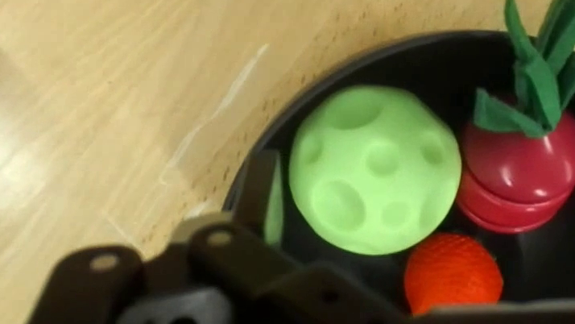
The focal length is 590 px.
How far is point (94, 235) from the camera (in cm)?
26.2
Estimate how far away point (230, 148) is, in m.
0.255
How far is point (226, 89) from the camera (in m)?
0.244
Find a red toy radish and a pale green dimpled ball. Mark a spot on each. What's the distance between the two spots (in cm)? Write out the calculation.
Red toy radish: pixel (529, 163), depth ≈ 21.2 cm
Pale green dimpled ball: pixel (373, 171), depth ≈ 19.9 cm
Difference across the image ≈ 5.6 cm
Depth difference = 21.2 - 19.9 = 1.3 cm
Distance = √(difference across the image² + depth difference²) = √(5.6² + 1.3²) = 5.7 cm
